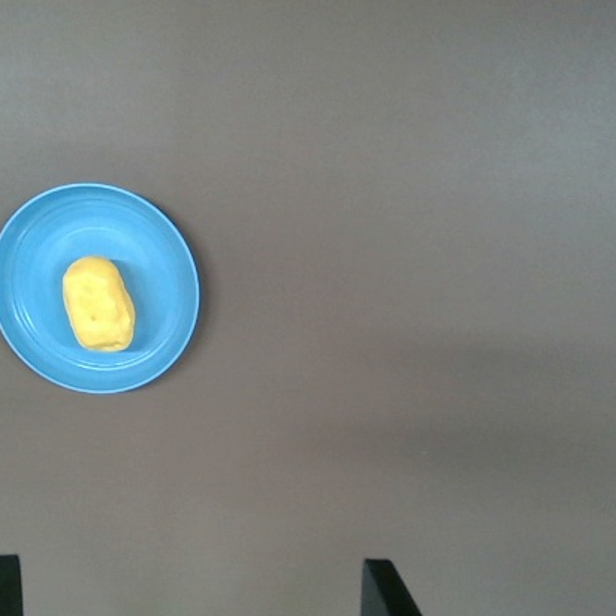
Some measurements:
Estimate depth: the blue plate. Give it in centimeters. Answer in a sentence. The depth of the blue plate is 54.1 cm.
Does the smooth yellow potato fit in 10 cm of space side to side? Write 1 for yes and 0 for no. 1
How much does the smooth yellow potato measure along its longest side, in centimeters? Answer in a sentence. Lengthwise, the smooth yellow potato comes in at around 8.7 cm.
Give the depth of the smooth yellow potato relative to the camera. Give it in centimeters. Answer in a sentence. The camera is separated from the smooth yellow potato by 51.6 cm.
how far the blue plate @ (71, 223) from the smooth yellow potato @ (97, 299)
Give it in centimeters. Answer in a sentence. The straight-line distance between the blue plate @ (71, 223) and the smooth yellow potato @ (97, 299) is 8.4 cm.
